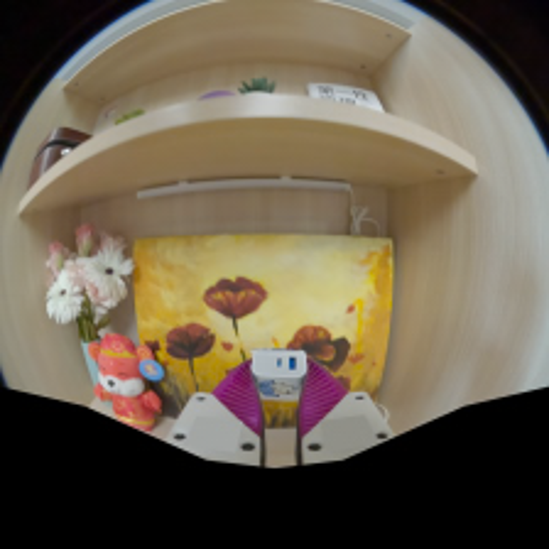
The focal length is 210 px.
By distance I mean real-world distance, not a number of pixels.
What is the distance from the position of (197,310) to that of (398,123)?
1.305 ft

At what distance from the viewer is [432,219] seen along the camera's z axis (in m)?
0.258

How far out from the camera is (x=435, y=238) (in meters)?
0.257

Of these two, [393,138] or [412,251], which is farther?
[412,251]

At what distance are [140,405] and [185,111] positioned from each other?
49.3cm

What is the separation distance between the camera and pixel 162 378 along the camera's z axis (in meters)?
0.365

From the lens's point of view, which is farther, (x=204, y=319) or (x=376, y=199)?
(x=376, y=199)

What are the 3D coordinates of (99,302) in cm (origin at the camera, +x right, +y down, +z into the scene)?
(-34.7, 5.7, 31.1)

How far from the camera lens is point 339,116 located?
13.3cm

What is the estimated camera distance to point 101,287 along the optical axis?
286mm

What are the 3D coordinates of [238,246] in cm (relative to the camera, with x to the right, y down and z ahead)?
(-6.2, -4.7, 36.3)

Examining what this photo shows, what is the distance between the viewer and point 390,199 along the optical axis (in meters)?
0.377

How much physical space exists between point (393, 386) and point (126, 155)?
0.570 metres

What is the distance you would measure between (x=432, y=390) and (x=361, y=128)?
1.199ft

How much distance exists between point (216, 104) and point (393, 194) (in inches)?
14.62

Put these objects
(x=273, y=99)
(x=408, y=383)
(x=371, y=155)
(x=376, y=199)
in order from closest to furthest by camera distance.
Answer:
(x=273, y=99), (x=371, y=155), (x=408, y=383), (x=376, y=199)

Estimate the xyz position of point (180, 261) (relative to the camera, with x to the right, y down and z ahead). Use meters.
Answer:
(-0.172, -0.023, 0.363)

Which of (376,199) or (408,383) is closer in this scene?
(408,383)

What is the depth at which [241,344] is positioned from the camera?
1.203 ft

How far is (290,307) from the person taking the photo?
0.367 metres

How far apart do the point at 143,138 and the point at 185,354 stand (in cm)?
36.3

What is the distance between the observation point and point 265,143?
19.3 cm

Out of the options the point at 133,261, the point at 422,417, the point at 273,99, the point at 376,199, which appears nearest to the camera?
the point at 273,99
